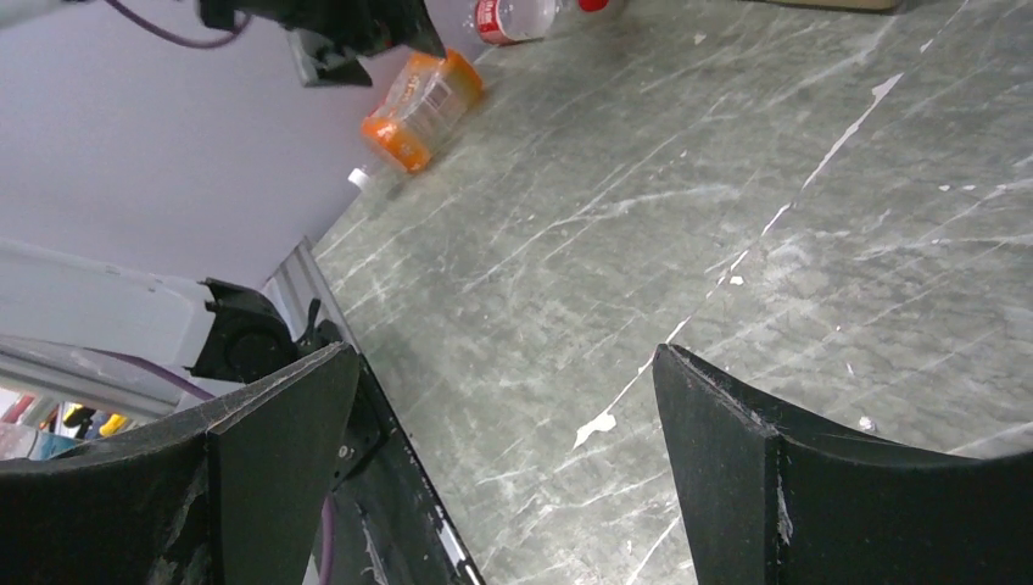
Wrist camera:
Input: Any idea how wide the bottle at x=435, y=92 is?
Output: 5.9 inches
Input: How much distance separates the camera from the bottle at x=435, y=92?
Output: 23.6 inches
